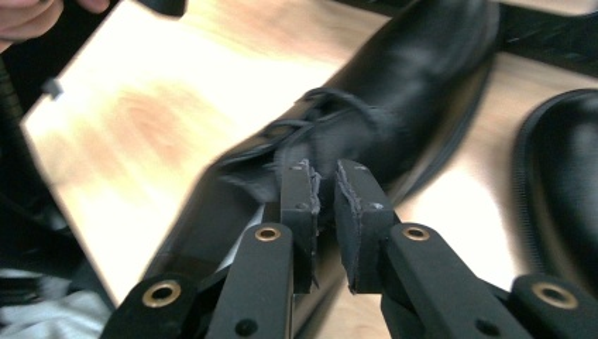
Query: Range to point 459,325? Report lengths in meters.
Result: about 0.046 m
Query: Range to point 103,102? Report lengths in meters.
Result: about 0.367 m
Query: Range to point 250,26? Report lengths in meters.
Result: about 0.315 m
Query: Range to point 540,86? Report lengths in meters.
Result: about 0.194 m
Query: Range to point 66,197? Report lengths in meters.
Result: about 0.334 m
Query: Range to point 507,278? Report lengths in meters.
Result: about 0.168 m
